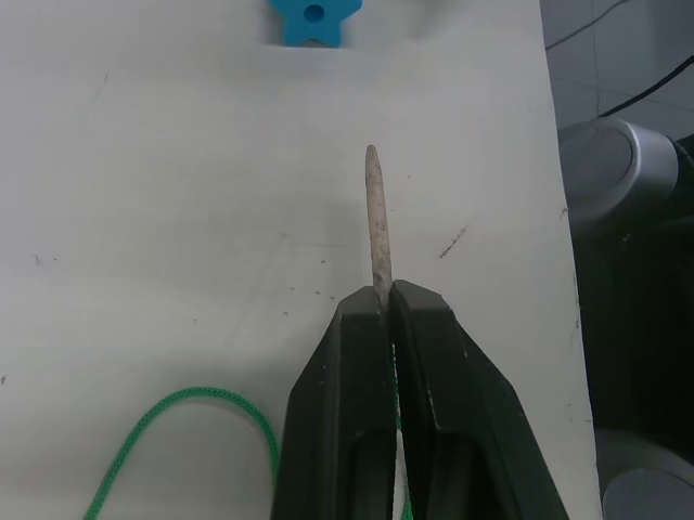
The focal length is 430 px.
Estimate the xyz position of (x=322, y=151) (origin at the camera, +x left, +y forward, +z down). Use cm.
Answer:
(0.8, 14.8, -3.7)

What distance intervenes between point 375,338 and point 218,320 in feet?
0.225

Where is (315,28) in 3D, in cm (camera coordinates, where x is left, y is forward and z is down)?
(1.2, 15.6, -8.4)

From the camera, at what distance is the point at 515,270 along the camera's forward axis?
142 mm

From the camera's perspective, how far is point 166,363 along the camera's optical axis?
11.9 centimetres

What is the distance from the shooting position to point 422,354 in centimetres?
6.8

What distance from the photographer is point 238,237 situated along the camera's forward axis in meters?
0.134

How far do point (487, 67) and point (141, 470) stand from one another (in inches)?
7.21

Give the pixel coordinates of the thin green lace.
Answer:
[198,392]

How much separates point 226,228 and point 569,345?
116 mm

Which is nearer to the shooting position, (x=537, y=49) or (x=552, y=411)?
(x=552, y=411)

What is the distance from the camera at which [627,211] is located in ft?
0.981

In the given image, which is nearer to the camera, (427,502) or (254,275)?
(427,502)

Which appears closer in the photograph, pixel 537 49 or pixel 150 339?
pixel 150 339

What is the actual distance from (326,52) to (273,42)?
20 millimetres

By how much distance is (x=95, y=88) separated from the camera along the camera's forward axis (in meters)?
0.146

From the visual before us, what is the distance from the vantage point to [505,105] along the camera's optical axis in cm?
16.7

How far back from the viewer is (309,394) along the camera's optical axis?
2.60 inches
